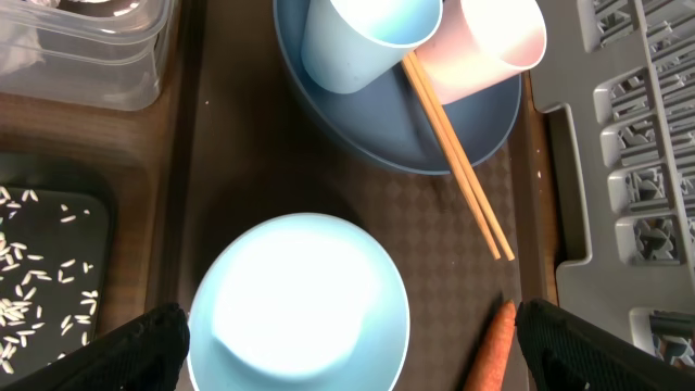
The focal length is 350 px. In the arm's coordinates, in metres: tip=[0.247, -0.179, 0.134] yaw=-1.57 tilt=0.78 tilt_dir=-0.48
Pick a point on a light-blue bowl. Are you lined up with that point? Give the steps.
Light-blue bowl: at (300, 318)
Where the gripper would land, going straight down: (255, 294)
Gap right in the picture ≈ 0.029 m
Gap up in the picture ≈ -0.016 m
Picture right, in the arm's axes = (cos(yaw), sin(yaw)) = (cos(-1.57), sin(-1.57)) = (0.001, -1.000)
Picture up, in the arm's axes = (-sin(yaw), cos(yaw)) = (1.000, 0.001)
Move = gap right × picture right + gap up × picture up = 0.029 × (0.001, -1.000) + (-0.016) × (1.000, 0.001) = (-0.016, -0.029) m
Goal = tip + move = (0.247, -0.179) + (-0.016, -0.029) = (0.231, -0.208) m
Distance to move = √((-0.016)² + (-0.029)²) = 0.033 m
Lined up (within 0.02 m)? 0.033 ≥ 0.02, so no
